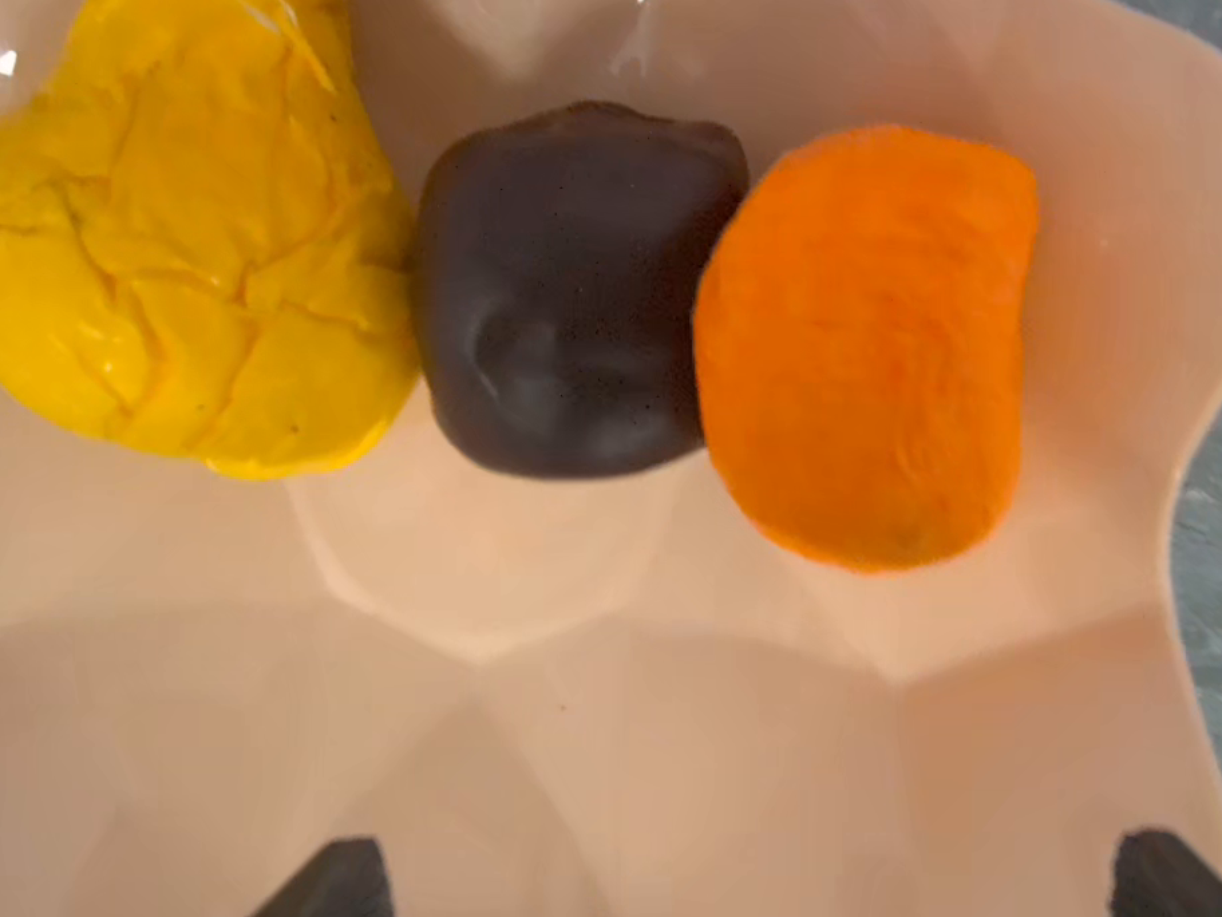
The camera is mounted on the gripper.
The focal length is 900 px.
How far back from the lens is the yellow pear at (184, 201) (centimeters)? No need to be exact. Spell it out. Twelve centimetres
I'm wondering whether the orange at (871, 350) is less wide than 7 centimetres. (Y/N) Y
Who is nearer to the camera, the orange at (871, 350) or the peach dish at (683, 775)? The orange
